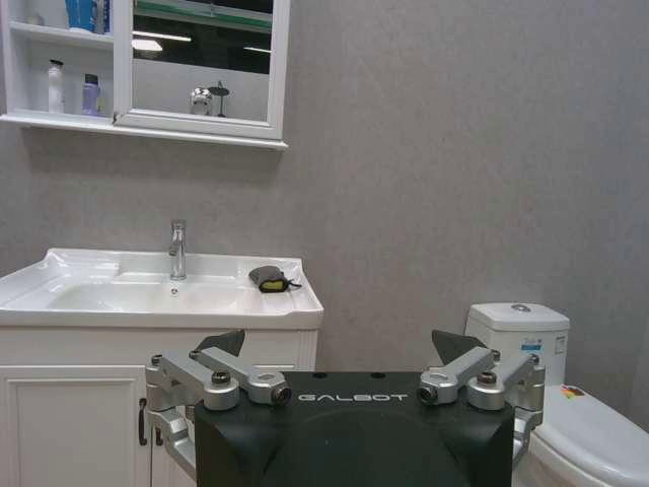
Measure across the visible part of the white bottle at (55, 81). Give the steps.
True span ≈ 15.0 cm
Opposite edges: (55, 60), (55, 112)
Span in the image = 112 - 60 = 52 px
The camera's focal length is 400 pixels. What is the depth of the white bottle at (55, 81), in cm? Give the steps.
Depth = focal length * true span / span in the image = 400 * 15.0 / 52 = 115.4 cm
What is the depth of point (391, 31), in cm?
131.6
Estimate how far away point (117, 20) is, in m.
1.072
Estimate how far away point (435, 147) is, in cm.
141.2
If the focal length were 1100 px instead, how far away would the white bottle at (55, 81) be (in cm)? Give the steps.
Depth = focal length * true span / span in the image = 1100 * 15.0 / 52 = 317.3 cm
